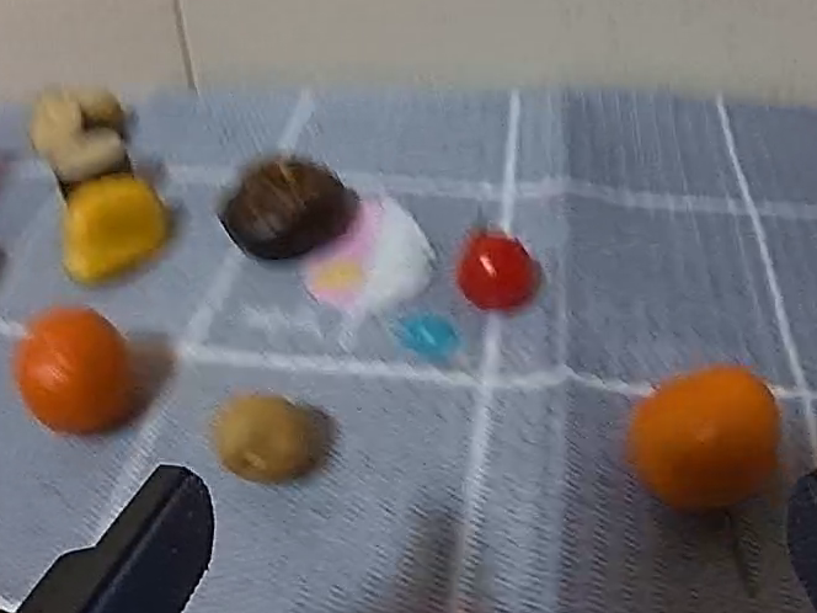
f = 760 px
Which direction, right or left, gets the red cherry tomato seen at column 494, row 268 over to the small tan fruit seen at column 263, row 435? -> left
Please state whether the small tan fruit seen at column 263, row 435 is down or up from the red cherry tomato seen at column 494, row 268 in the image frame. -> down
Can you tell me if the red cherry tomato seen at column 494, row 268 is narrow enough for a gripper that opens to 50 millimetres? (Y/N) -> Y
